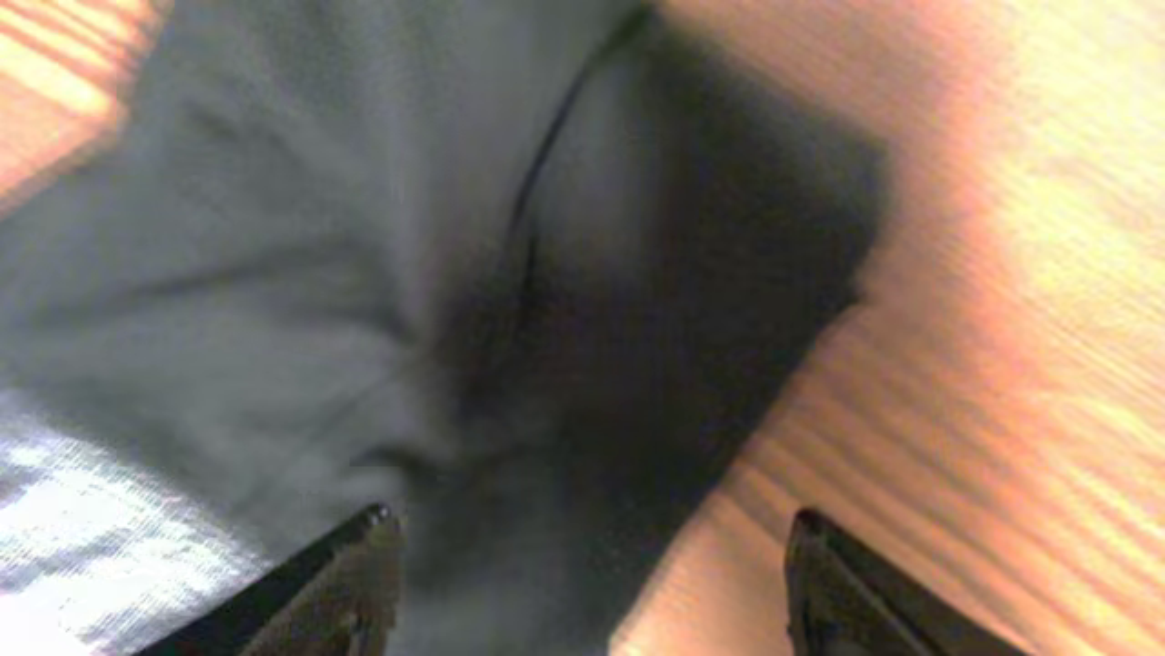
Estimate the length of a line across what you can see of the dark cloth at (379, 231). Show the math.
True span ≈ 20.7 cm
Edges: (140, 74), (728, 462)
Apparent span = √((728 − 140)² + (462 − 74)²) = 704 px
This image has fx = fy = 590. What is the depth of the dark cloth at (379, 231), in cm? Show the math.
Depth = focal length × true span / apparent span = 590 × 20.7 / 704 = 17.3 cm
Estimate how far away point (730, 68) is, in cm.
18.0
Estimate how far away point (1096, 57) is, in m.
0.184
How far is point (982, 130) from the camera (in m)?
0.181
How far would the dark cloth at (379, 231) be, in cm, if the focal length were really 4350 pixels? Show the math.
Depth = focal length × true span / apparent span = 4350 × 20.7 / 704 = 127.9 cm
